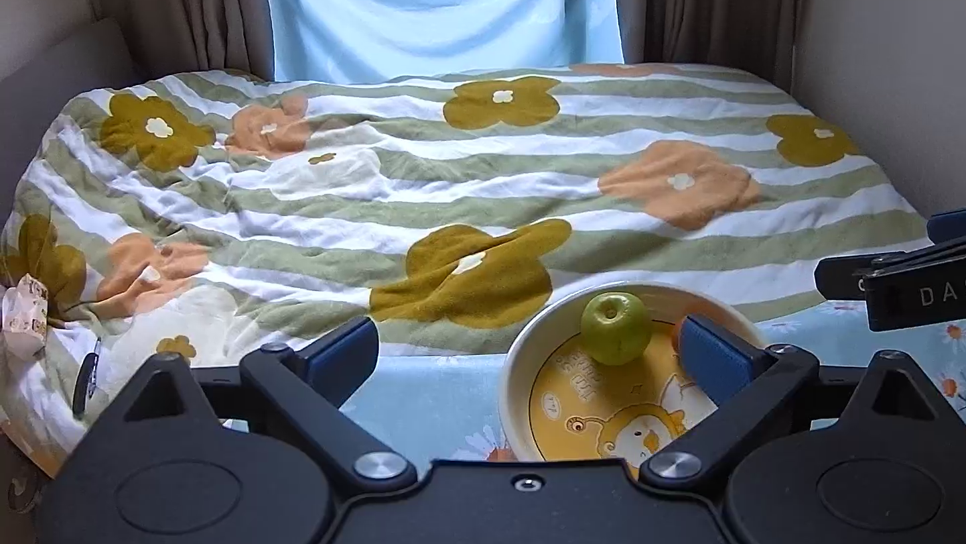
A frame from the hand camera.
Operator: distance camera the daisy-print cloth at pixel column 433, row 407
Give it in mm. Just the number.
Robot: 345
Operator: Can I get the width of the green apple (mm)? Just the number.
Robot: 52
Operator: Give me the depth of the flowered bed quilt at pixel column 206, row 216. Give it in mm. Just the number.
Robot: 863
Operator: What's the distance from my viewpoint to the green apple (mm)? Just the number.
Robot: 338
